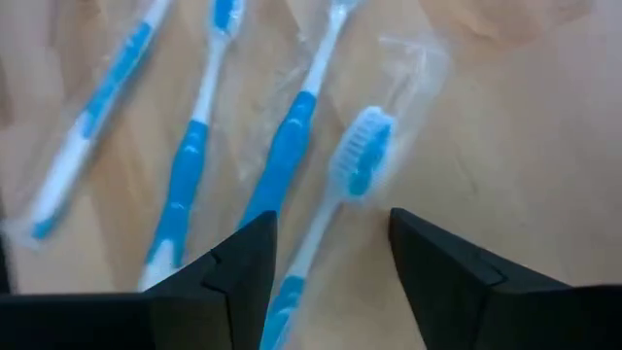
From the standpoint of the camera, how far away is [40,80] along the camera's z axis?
0.165 meters

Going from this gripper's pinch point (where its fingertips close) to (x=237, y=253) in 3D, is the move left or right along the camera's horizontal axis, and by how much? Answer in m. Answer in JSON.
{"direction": "left", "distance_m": 0.027}

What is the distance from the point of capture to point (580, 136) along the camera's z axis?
0.094m

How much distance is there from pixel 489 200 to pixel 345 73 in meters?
0.065

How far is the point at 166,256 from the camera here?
124mm

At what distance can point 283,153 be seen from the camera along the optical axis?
11.6 centimetres

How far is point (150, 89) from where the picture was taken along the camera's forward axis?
0.140 meters

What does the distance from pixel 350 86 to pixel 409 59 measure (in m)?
0.022

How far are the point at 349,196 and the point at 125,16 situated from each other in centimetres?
13.8

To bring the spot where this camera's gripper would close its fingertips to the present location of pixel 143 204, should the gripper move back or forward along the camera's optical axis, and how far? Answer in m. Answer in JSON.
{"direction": "forward", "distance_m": 0.028}

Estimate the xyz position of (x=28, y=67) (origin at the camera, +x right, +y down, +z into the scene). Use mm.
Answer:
(-151, -56, 169)

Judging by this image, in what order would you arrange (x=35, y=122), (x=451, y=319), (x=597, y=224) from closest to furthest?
(x=451, y=319) → (x=597, y=224) → (x=35, y=122)

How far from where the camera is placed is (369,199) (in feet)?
0.354

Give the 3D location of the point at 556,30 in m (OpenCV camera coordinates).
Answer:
(0.077, -0.044, 0.098)

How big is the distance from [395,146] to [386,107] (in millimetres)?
14

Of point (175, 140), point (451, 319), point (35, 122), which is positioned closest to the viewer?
point (451, 319)

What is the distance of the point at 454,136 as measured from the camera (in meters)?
0.102

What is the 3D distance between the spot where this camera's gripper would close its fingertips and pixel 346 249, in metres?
0.009

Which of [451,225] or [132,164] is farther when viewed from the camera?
[132,164]

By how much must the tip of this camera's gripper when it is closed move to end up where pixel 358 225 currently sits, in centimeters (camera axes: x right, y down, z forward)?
(0.6, 0.0, 0.1)

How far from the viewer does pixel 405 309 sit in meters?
0.105

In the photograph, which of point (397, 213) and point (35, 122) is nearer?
point (397, 213)

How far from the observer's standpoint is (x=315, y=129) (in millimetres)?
117

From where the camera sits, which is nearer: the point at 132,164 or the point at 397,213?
the point at 397,213

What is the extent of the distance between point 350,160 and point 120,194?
0.105 metres

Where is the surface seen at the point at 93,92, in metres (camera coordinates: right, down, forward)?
(-0.103, -0.038, 0.149)

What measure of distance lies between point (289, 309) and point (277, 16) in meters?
0.112
